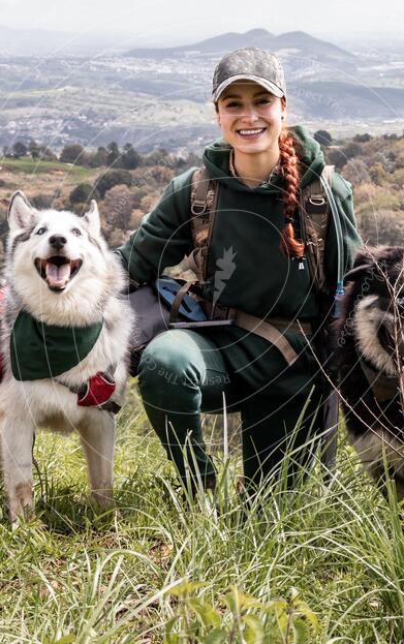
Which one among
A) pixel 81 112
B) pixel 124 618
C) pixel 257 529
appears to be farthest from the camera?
pixel 81 112

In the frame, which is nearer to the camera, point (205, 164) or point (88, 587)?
point (88, 587)

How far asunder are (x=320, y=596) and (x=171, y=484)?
120cm

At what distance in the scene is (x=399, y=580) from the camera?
302 centimetres

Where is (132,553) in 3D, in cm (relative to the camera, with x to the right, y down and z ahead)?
(-27, 90, 309)

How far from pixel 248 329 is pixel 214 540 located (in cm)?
132

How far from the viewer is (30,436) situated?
4162 mm

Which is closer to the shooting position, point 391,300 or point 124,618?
point 124,618

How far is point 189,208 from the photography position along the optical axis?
4.31 m

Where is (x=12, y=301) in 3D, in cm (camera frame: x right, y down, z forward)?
(-98, -11, 412)

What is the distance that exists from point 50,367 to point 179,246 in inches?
39.1

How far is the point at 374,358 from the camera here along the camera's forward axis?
422 centimetres

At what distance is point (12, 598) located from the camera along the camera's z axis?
3315mm

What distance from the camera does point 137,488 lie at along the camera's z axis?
422 cm

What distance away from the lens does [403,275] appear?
3.88 metres

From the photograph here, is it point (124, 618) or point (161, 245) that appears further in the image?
point (161, 245)

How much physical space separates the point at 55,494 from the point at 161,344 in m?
1.03

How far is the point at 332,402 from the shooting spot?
4.41 meters

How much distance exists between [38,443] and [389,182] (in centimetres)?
285

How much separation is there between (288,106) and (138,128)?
815 millimetres

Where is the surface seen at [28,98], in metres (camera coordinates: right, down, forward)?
(-0.87, -1.12, 3.93)

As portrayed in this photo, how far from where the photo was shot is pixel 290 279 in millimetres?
4199

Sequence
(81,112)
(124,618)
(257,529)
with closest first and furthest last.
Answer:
(124,618)
(257,529)
(81,112)
